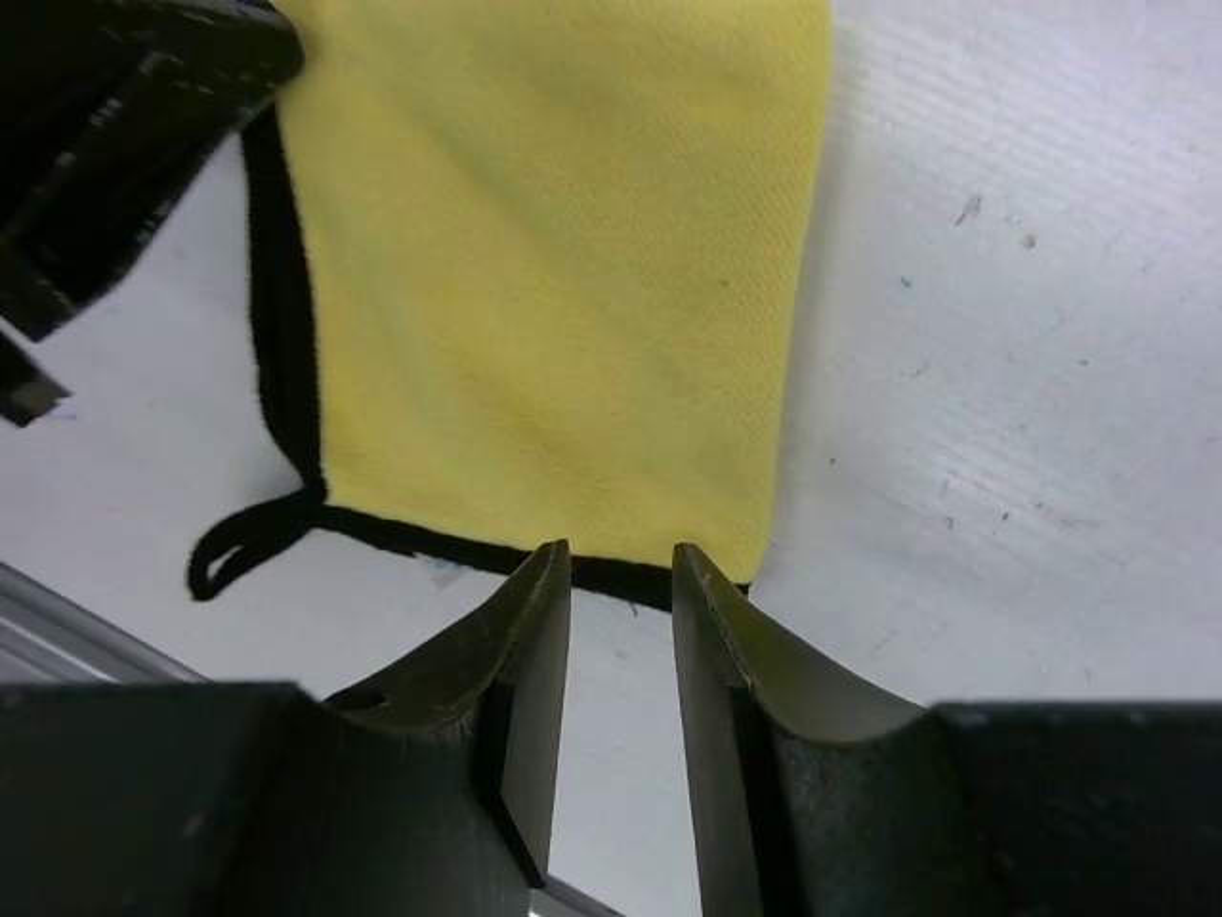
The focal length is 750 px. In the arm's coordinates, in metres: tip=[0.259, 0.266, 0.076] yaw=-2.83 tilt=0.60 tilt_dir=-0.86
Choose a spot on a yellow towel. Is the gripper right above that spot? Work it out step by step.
Yellow towel: pixel (554, 191)
Going straight down, the gripper lands at: (673, 475)
Error right in the image ≈ -0.029 m
Error up in the image ≈ 0.070 m
Image right, in the arm's axes = (cos(yaw), sin(yaw)) = (cos(-2.83), sin(-2.83)) = (-0.952, -0.307)
Image up, in the arm's axes = (-sin(yaw), cos(yaw)) = (0.307, -0.952)
Move = error right × image right + error up × image up = -0.029 × (-0.952, -0.307) + 0.070 × (0.307, -0.952) = (0.049, -0.058) m
Target = tip + move = (0.259, 0.266) + (0.049, -0.058) = (0.308, 0.208) m
Distance to move = √(0.049² + (-0.058)²) = 0.076 m
Lined up (within 0.02 m)? 0.076 ≥ 0.02, so no
